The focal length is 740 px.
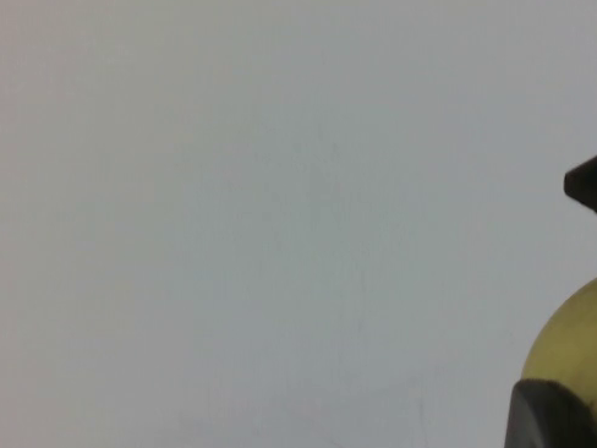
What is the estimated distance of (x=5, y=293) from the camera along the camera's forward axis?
1.371 ft

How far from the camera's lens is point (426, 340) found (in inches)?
22.59

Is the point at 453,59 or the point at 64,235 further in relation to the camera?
the point at 453,59

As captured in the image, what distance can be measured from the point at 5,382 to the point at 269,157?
0.216m

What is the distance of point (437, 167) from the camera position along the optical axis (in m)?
0.540

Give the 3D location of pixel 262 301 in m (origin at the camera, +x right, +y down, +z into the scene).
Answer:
(-0.025, 0.053, 0.508)

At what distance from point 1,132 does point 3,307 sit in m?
0.097

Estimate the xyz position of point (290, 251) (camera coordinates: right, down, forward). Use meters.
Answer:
(-0.006, 0.019, 0.518)

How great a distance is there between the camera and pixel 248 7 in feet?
1.541

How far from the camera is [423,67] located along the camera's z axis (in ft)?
1.697

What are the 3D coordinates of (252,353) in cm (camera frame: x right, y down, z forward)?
(-3.1, 8.8, 50.4)

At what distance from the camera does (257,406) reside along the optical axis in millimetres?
505

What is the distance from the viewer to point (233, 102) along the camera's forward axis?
0.480m

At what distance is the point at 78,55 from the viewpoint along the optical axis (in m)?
0.427

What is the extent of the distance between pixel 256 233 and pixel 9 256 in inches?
6.24

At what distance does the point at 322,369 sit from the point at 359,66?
21.4cm

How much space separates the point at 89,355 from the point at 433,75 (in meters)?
0.294

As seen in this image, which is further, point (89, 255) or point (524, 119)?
point (524, 119)

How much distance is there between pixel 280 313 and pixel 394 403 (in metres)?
0.124

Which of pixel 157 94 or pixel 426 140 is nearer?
pixel 157 94

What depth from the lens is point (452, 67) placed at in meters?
0.518
